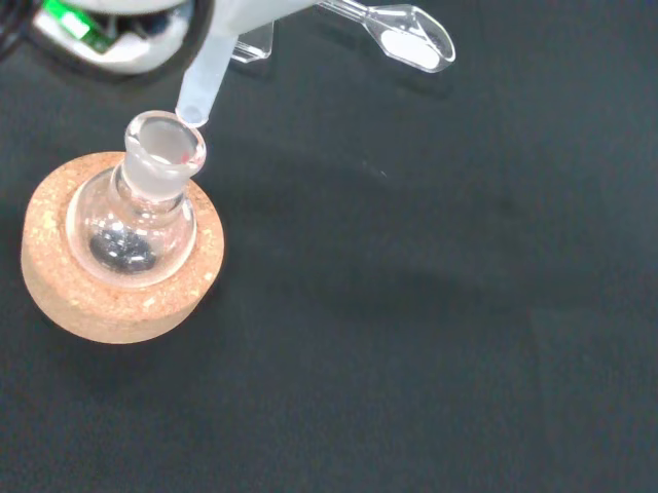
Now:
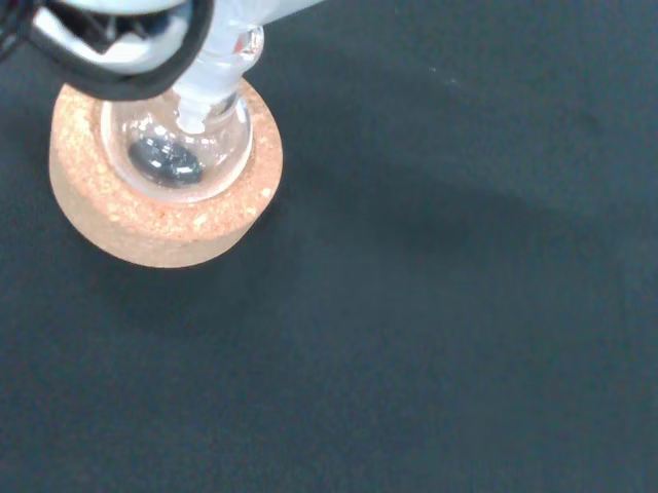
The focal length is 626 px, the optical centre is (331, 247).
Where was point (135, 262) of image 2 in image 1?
[93, 339]
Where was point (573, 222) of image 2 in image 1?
[489, 295]
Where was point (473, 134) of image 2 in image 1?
[400, 219]
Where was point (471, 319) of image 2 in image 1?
[395, 384]
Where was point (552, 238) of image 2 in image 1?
[471, 310]
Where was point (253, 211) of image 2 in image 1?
[196, 293]
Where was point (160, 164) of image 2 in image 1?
[116, 254]
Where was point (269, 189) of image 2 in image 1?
[211, 273]
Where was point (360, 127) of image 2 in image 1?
[298, 215]
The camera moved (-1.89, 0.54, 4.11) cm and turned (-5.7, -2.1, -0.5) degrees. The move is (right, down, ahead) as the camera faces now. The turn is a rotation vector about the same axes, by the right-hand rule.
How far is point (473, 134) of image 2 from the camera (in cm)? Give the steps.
Match in image 1: (400, 219)
Lens distortion: small
With the camera's turn undone = (400, 219) rotated by (5.7, 2.1, 0.5) degrees = (425, 157)
Shift in x = 425 - 473 = -48 px
Pixels from centre = 425 - 331 = 94 px
Depth = (focal length * move right - pixels from centre * move ahead) / shift = (626 * (-1.89) - 94 * 4.11) / (-48) = (-1183.14 - 386.34) / (-48) = -1569.48 / (-48) = 32.7 cm
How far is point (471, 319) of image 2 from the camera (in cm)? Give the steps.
Match in image 1: (395, 384)
Lens distortion: small
With the camera's turn undone = (395, 384) rotated by (5.7, 2.1, 0.5) degrees = (416, 321)
Shift in x = 416 - 471 = -55 px
Pixels from centre = 416 - 331 = 85 px
Depth = (focal length * move right - pixels from centre * move ahead) / shift = (626 * (-1.89) - 85 * 4.11) / (-55) = (-1183.14 - 349.35) / (-55) = -1532.49 / (-55) = 27.9 cm
